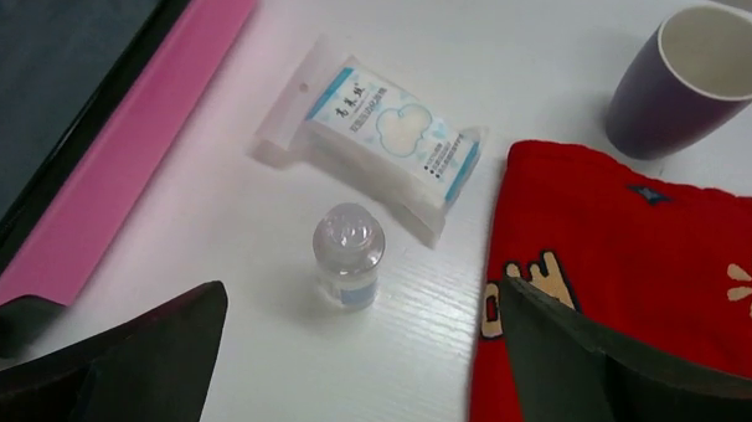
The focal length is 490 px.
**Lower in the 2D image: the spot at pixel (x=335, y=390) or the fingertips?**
The spot at pixel (x=335, y=390).

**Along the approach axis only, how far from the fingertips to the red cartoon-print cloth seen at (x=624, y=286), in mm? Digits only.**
104

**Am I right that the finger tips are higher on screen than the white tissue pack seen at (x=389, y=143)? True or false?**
False.

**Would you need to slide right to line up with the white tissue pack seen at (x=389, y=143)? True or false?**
True.

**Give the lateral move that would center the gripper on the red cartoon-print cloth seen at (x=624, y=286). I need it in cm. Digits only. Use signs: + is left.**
-17.7

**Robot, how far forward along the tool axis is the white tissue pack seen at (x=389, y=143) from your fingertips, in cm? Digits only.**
20.4

